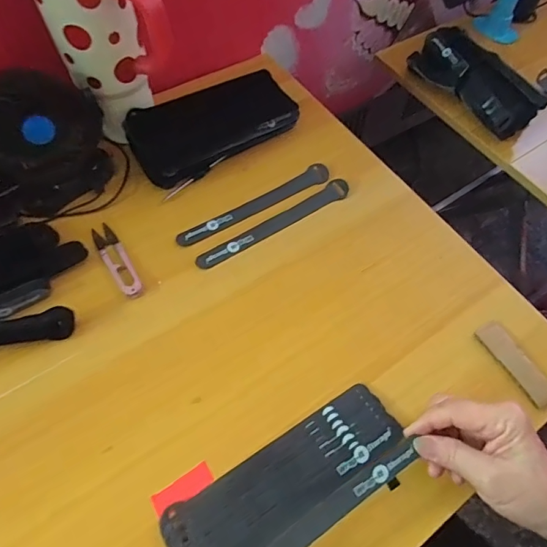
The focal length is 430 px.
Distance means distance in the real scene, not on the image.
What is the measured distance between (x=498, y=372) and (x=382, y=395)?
0.380 ft

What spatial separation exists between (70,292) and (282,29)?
46.7 cm

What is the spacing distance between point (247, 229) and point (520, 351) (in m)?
0.311

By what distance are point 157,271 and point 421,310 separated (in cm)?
28.0

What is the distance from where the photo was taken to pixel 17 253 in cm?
48.1

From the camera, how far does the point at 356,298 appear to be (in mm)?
451

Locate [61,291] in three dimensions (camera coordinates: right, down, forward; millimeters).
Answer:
(-212, 17, 448)

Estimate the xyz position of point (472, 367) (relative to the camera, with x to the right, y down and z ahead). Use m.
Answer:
(0.195, 0.091, 0.414)

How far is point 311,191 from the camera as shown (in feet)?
1.671

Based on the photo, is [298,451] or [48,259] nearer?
[298,451]

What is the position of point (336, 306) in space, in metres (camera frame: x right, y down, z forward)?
(0.067, 0.034, 0.449)

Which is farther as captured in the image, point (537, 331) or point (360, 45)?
point (360, 45)

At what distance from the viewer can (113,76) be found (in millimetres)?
456

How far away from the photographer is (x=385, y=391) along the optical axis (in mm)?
412

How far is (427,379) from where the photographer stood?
16.20 inches

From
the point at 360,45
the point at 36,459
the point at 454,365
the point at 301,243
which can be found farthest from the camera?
the point at 360,45

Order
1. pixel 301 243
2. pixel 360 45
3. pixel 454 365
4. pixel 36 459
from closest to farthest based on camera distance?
pixel 36 459 → pixel 454 365 → pixel 301 243 → pixel 360 45

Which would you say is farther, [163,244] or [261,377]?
[163,244]

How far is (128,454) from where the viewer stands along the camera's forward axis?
37.9 centimetres

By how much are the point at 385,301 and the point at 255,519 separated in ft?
0.757

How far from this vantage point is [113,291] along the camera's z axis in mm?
448

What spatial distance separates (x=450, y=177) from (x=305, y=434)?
1109 mm

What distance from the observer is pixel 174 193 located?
1.685ft
